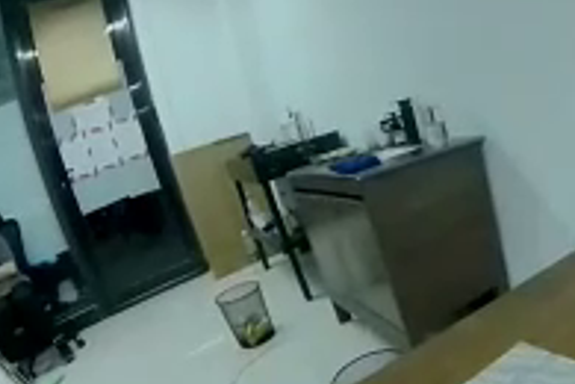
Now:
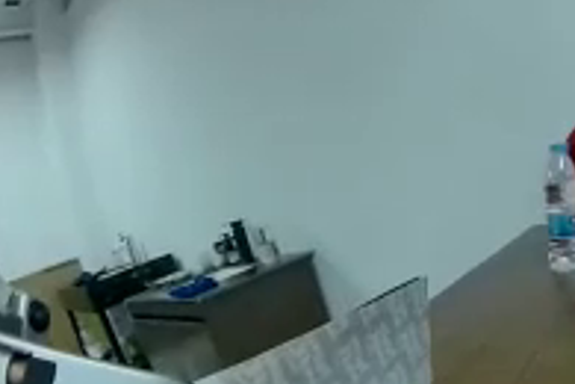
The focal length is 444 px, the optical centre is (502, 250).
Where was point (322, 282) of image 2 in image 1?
[490, 171]
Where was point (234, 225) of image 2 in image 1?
[402, 104]
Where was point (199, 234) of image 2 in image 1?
[367, 113]
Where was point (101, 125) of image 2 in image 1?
[271, 2]
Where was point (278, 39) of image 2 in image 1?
out of view
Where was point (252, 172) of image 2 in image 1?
[424, 46]
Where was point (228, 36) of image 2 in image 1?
out of view
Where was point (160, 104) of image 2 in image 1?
out of view
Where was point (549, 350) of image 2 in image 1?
out of view
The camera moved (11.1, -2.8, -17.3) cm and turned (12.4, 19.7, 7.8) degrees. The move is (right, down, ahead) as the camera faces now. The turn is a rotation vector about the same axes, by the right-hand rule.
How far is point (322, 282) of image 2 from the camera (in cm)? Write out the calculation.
Match in image 1: (490, 171)
Lens distortion: too large to triangulate
Depth ≈ 159.1 cm
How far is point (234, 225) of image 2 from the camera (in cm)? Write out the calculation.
Match in image 1: (402, 104)
Lens distortion: too large to triangulate
Depth ≈ 170.4 cm
